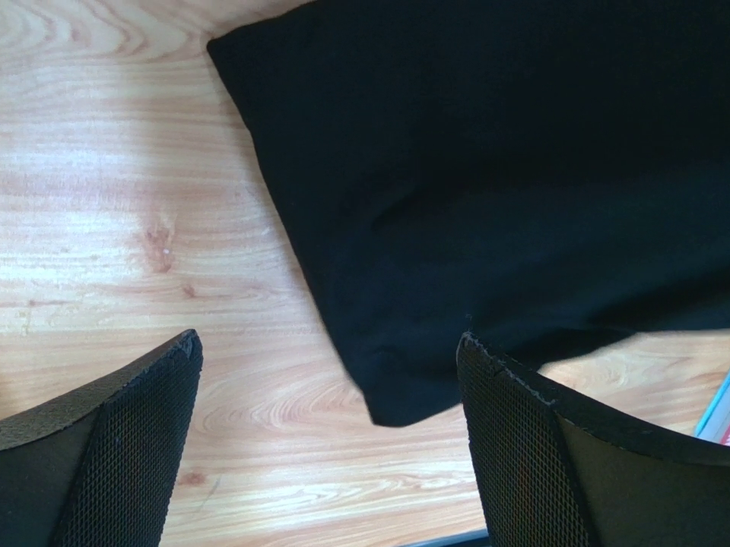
Q: what sideways move puts the gripper in line with the black cloth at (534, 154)?
(A) 0.117 metres to the right
(B) 0.117 metres to the left
A: (A) 0.117 metres to the right
Q: Compute the distance along the gripper's forward axis from the finger tips to the black cloth.
(A) 0.088 metres
(B) 0.156 metres
A: (B) 0.156 metres
